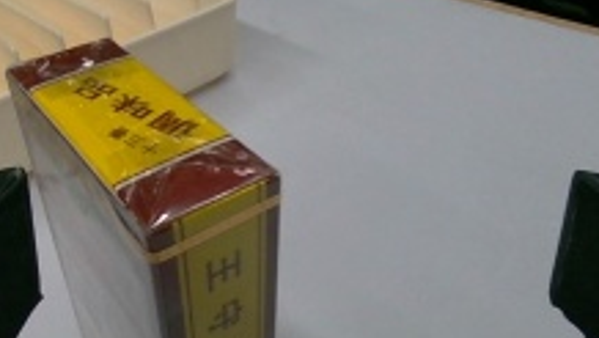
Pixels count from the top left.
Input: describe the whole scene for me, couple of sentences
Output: A wrist or gripper camera looks down at a pale grey tabletop, with a dark finger at each side edge. A plastic-wrapped packet with Chinese characters stands on the left, and part of a cream container with dividers sits in the upper left corner. The right side of the table is mostly empty.
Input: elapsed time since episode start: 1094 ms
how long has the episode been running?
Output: It has been running for 1094 ms.
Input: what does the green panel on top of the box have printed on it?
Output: The panel is yellow; it has Chinese characters.
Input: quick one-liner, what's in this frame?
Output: A shiny, wrapped box with Chinese characters on it stands on a pale grey surface, with a light-coloured divided container behind it and dark gripper fingers at the sides.
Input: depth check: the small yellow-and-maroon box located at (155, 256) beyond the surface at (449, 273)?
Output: nope
